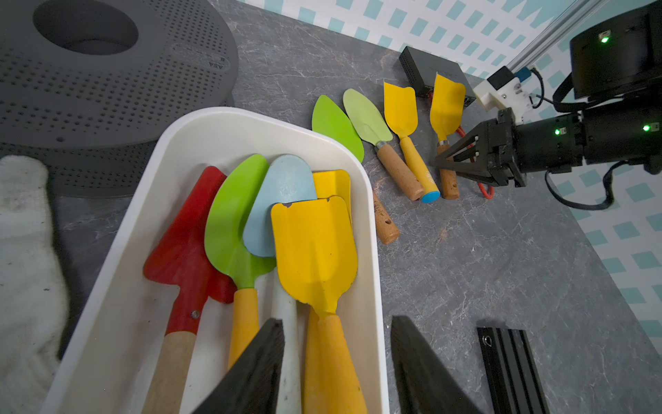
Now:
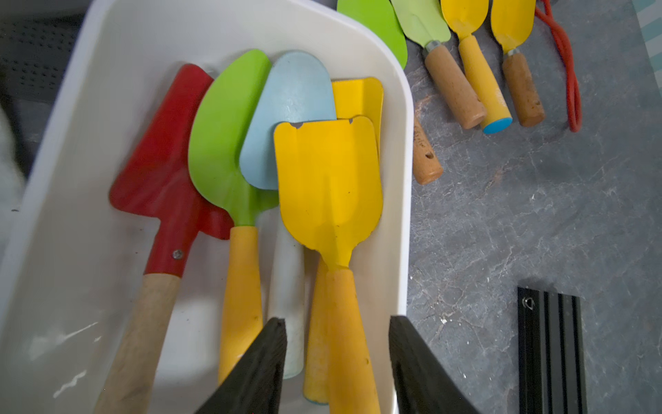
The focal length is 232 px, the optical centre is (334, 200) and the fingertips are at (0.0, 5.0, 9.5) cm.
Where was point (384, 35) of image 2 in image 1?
[346, 138]
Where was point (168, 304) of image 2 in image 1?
[188, 359]
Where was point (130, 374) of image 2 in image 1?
out of view
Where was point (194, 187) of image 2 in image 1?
[207, 259]
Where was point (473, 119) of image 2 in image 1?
[416, 193]
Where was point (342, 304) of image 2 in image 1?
[333, 343]
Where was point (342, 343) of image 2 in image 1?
[336, 376]
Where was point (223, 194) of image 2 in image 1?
[229, 263]
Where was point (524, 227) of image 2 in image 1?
[471, 274]
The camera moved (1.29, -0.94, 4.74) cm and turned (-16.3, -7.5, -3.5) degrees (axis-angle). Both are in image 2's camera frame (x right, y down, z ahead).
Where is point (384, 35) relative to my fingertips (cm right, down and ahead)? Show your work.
Same point in image 1: (346, 138)
Lens distortion: small, but non-square pixels can throw off triangulation
Depth by eye ≈ 22.1 cm
Right of the camera ≈ 4.8 cm
Down from the camera ≈ -14.7 cm
Offset = (right, down, depth) - fingertips = (4.8, -14.7, 22.1) - (0.0, 5.0, 9.5) = (4.8, -19.7, 12.6) cm
Would the fingertips close on that exact spot? no
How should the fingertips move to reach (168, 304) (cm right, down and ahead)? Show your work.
Same point in image 1: (188, 359)
Lens distortion: small
With the camera's turn undone = (188, 359) rotated by (16.3, 7.5, 3.5) degrees = (236, 263)
Parallax in x = 236 - 168 = 68 px
Pixels from centre = 236 - 334 = -98 px
Depth = (focal length · move right - pixels from centre · move ahead) / parallax = (232 · 1.29 - (-98) · 4.74) / 68 = (299.28 - (-464.52)) / 68 = 763.8 / 68 = 11.2 cm
Right of the camera ≈ -8.0 cm
Down from the camera ≈ 4.7 cm
Offset = (right, down, depth) - fingertips = (-8.0, 4.7, 11.2) - (0.0, 5.0, 9.5) = (-8.0, -0.3, 1.7) cm
Would the fingertips close on that exact spot? no
